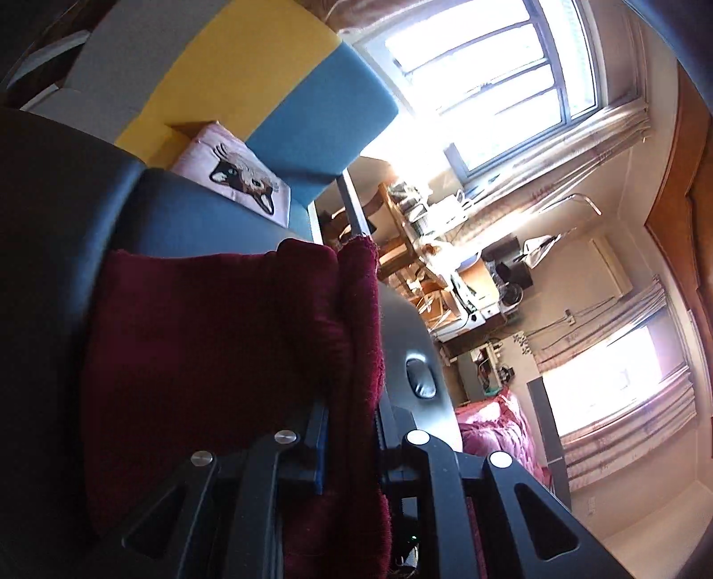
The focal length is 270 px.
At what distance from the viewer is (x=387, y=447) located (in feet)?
0.233

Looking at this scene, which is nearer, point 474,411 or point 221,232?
point 221,232

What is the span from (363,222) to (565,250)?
2453 mm

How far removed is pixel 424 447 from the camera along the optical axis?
67 mm

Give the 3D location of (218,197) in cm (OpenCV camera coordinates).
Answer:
(-20.8, -18.2, 37.1)

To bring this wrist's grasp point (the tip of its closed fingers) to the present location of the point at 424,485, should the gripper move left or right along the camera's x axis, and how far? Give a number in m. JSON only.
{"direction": "right", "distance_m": 0.019}

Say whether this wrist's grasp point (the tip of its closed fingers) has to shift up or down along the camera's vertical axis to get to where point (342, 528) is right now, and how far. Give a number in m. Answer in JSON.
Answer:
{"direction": "down", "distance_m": 0.039}

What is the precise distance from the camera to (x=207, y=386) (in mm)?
119

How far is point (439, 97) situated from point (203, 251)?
4.437 feet

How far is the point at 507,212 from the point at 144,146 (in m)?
1.699

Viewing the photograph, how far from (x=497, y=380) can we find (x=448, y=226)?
1.576 meters

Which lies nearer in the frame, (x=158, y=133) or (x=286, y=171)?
(x=158, y=133)

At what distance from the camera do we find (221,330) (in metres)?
0.134

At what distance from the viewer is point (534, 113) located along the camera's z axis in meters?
1.040

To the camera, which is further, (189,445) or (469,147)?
(469,147)

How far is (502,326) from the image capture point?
2338mm

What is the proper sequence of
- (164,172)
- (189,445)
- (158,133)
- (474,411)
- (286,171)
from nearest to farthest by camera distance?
(189,445)
(164,172)
(158,133)
(286,171)
(474,411)

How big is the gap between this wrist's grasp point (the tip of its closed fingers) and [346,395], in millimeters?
35

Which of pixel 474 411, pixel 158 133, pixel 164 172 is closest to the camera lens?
pixel 164 172

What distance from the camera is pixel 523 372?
212.9 cm

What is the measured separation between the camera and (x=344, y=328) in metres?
0.113

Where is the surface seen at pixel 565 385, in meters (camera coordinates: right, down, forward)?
(2.011, 0.680, 1.909)

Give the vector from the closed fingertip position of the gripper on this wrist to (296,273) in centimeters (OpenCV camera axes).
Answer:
(-2.6, -5.4, 0.0)

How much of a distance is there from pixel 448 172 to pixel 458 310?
2.836ft

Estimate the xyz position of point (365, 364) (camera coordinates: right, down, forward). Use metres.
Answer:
(0.006, 0.019, 0.100)

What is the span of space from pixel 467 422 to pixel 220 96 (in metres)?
1.497

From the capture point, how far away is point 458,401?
225.1 centimetres
